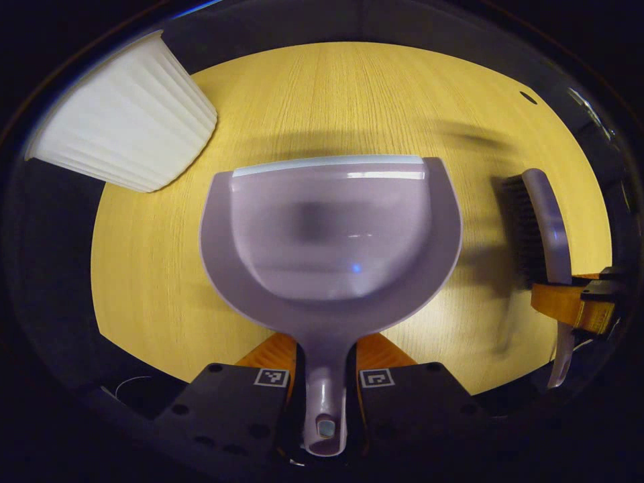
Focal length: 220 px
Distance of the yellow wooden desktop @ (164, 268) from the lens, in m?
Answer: Its depth is about 0.189m.
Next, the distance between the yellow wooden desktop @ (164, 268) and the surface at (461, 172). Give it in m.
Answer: Just about 0.331m.
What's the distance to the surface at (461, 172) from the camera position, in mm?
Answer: Approximately 169mm.
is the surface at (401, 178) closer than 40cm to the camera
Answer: Yes.
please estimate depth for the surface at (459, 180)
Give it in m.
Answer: The surface at (459, 180) sits about 0.168m away.
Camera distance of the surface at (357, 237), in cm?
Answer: Its depth is about 15.7cm.
